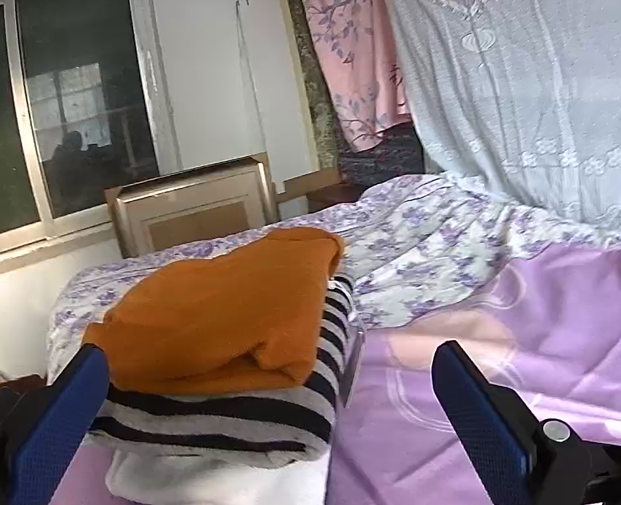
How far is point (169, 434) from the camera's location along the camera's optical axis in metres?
0.223

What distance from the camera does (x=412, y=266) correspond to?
2.192 ft

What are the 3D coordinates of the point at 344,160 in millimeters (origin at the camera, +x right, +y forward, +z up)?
(145, 1671, 386)

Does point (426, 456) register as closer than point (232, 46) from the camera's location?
Yes

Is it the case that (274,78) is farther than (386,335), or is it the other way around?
(274,78)

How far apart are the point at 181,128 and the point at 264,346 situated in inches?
56.75

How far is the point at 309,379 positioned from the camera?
23.3cm

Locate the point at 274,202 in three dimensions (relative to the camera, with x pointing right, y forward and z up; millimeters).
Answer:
(-142, 1613, 202)

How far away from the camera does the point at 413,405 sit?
36.5 centimetres

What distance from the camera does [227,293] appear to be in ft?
0.868

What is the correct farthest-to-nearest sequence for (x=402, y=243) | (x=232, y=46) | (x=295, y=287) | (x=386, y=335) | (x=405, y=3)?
(x=232, y=46)
(x=405, y=3)
(x=402, y=243)
(x=386, y=335)
(x=295, y=287)

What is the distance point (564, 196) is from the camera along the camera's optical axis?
0.715 metres

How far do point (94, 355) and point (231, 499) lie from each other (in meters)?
0.201

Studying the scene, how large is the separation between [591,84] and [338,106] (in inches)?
40.00

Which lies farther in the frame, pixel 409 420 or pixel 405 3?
pixel 405 3

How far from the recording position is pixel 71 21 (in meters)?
1.194

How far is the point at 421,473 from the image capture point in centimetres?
28.7

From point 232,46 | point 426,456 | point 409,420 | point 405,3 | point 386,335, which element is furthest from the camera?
point 232,46

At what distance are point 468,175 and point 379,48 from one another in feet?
1.757

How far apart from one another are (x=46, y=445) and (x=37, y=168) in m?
1.624

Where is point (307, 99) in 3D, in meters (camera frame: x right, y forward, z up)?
(-0.005, 1.607, 0.637)

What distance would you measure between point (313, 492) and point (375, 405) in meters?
0.154

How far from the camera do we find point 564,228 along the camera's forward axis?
2.110ft
